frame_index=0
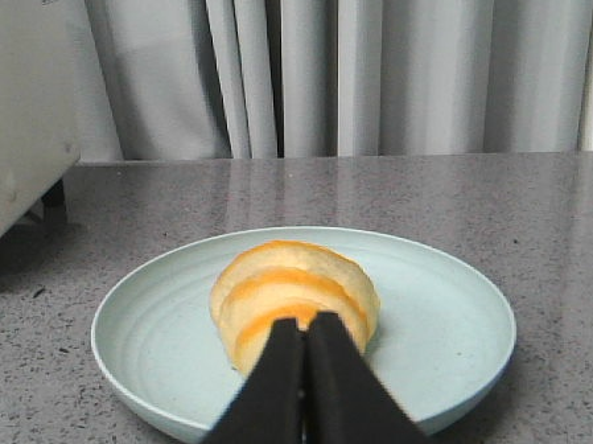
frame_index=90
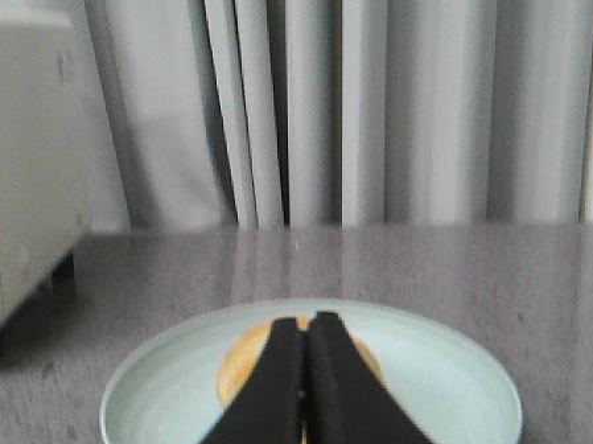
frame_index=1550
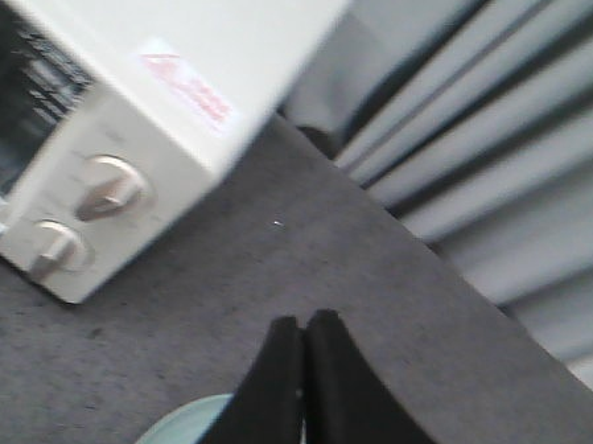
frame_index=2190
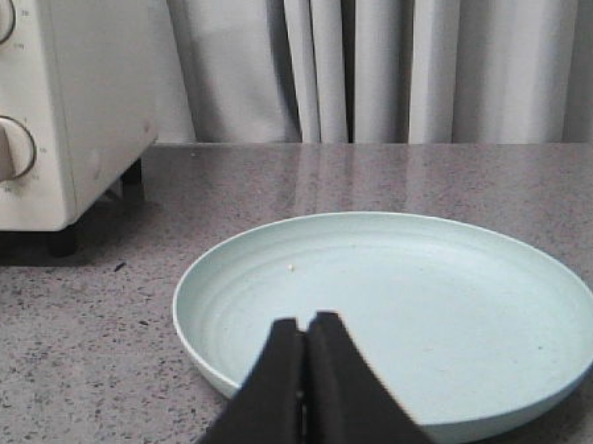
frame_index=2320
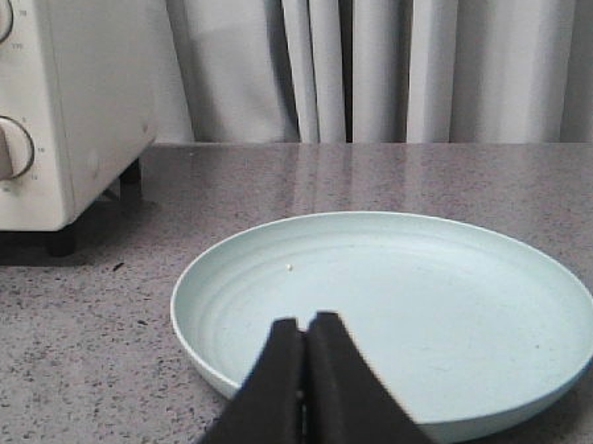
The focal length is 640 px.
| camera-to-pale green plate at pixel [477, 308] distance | 337 millimetres |
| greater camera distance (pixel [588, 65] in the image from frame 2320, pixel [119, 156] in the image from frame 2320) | pixel [588, 65] in the image from frame 2320 |
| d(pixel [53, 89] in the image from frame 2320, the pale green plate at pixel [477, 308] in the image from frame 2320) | 258 millimetres |
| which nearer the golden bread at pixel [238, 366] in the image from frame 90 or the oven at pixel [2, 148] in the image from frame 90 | the golden bread |
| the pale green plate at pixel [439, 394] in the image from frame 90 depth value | 351 millimetres |
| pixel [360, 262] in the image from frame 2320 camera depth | 388 millimetres |
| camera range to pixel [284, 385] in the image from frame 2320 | 89 millimetres |
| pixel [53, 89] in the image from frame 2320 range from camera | 360 millimetres |
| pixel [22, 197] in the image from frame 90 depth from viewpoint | 414 millimetres |
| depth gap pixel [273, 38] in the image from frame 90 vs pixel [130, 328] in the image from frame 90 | 218 millimetres |
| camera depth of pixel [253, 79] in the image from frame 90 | 659 millimetres |
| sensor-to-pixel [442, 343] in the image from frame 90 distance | 374 millimetres |
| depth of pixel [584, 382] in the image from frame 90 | 373 millimetres |
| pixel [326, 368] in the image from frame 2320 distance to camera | 93 millimetres |
